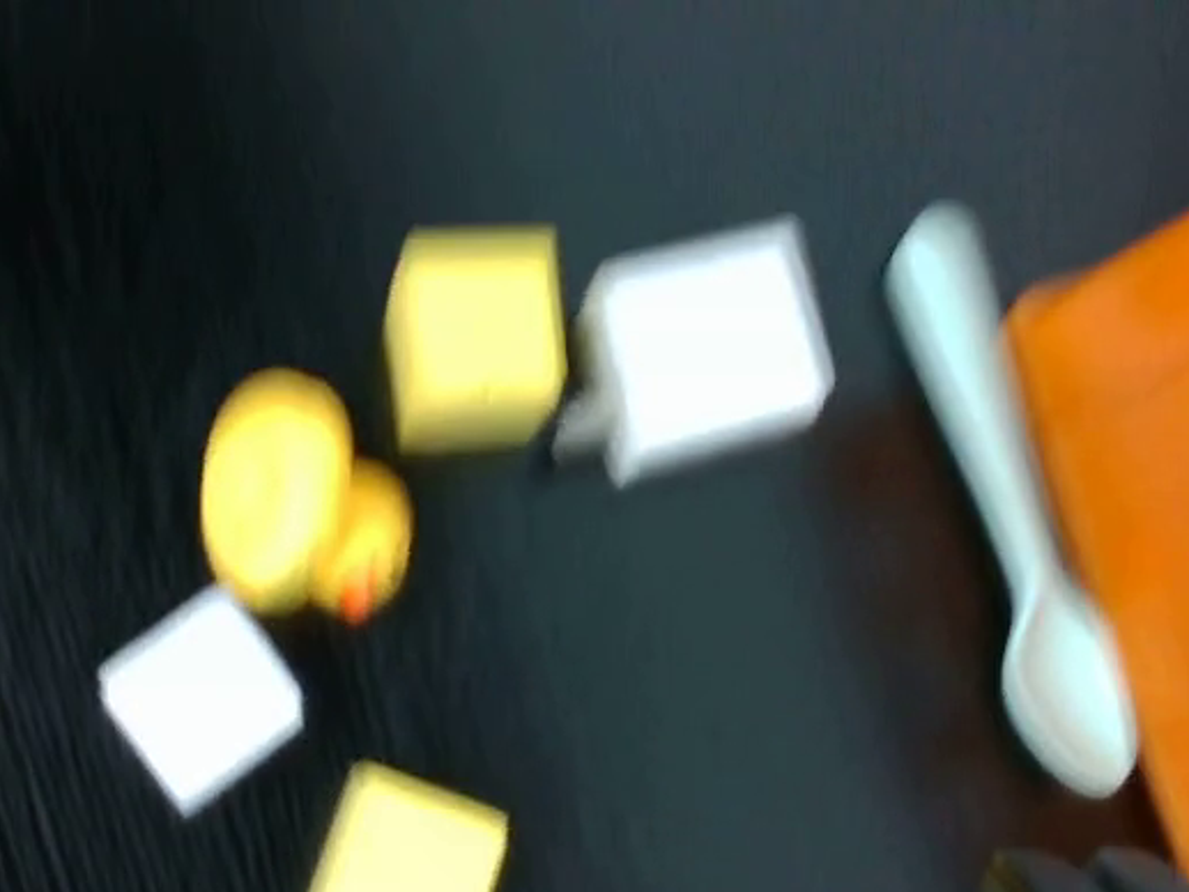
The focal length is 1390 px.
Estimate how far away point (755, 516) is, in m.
0.39
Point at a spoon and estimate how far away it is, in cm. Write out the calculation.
Location: (1008, 555)
Endpoints: (926, 209), (1093, 795)
Apparent size = sqrt((1093 - 926)^2 + (795 - 209)^2) = 609 px
Real size ≈ 18.0 cm
Depth = focal length * real size / apparent size = 1390 * 18.0 / 609 = 41.1 cm
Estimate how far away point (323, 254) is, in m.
0.37
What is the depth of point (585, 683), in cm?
37.9
